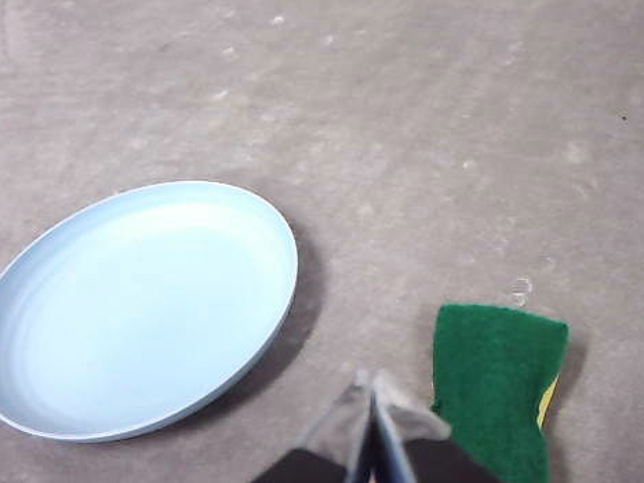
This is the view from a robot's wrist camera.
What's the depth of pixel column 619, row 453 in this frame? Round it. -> ~28cm
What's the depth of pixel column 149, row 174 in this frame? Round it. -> ~52cm
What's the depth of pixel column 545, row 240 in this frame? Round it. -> ~38cm
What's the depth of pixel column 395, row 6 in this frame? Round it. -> ~65cm
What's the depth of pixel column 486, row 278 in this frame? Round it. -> ~37cm
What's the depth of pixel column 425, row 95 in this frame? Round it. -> ~53cm
